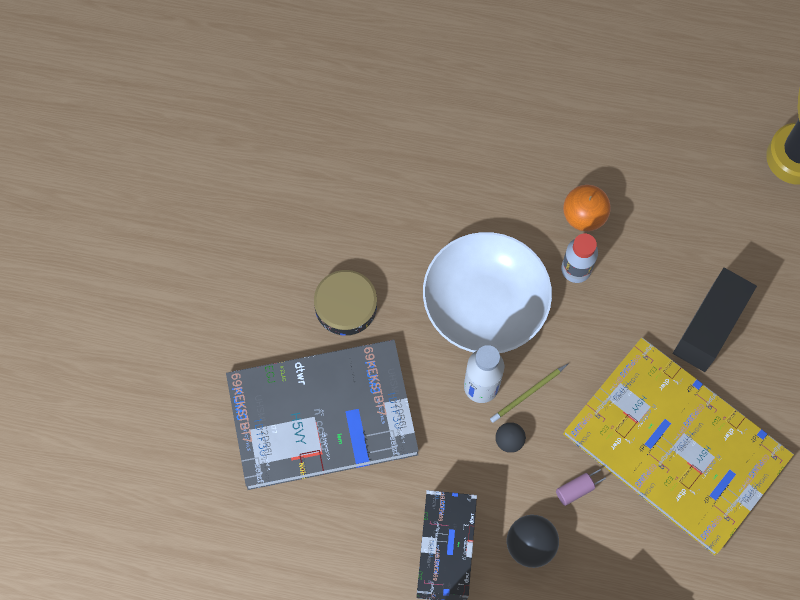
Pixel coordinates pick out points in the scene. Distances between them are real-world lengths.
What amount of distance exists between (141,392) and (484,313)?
0.47 m

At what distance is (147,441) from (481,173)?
0.59 meters

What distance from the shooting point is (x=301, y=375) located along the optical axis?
6.245 feet

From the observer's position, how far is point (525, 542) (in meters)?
1.79

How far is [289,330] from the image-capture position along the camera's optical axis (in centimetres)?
194.9

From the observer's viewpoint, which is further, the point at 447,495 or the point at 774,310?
the point at 774,310

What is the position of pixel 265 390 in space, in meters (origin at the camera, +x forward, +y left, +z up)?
(1.897, 0.178, -0.120)

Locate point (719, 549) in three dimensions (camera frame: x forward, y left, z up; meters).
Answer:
(1.839, -0.410, -0.320)

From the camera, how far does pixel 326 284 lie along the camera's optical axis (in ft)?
6.34

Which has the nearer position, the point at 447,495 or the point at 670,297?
the point at 447,495

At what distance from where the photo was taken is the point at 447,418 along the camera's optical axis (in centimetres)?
191.1

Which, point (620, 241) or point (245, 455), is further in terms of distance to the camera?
point (620, 241)

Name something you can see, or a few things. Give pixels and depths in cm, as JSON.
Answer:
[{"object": "pen", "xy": [527, 394], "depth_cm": 191.4}, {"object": "bottle", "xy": [580, 258], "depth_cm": 190.1}]

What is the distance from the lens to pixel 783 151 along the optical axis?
6.560 ft

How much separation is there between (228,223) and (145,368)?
23.4 centimetres

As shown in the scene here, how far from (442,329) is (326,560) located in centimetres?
34.1

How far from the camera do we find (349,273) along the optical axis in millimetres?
1939

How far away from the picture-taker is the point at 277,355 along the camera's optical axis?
6.357 feet
